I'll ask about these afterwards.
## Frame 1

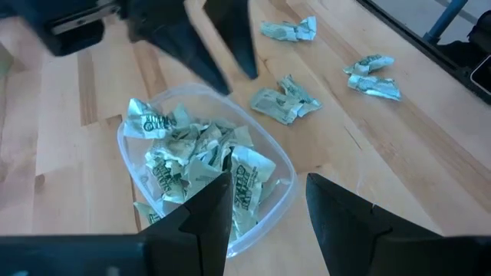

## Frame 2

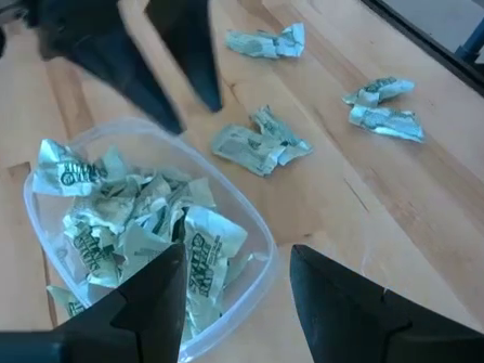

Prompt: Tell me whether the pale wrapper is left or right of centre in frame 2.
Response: right

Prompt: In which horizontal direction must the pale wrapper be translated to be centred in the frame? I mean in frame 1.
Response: left

